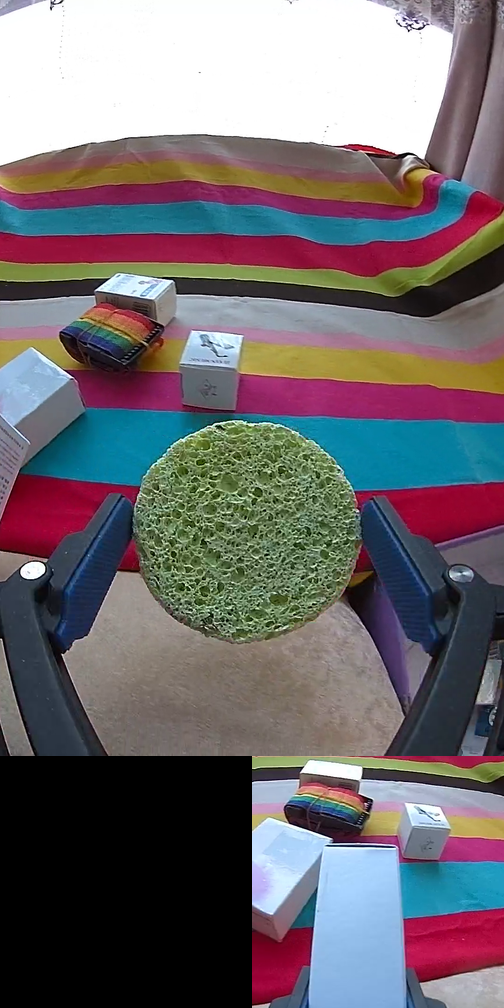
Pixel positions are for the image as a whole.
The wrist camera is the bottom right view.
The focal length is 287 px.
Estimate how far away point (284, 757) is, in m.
0.40
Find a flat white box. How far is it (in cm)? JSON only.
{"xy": [332, 773], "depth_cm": 29.4}
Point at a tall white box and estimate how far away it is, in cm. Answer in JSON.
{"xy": [357, 936], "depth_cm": 10.5}
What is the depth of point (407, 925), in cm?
22.8
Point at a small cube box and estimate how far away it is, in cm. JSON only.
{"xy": [423, 830], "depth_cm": 25.2}
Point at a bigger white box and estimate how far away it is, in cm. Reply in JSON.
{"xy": [266, 875], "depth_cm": 19.4}
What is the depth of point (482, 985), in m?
0.19
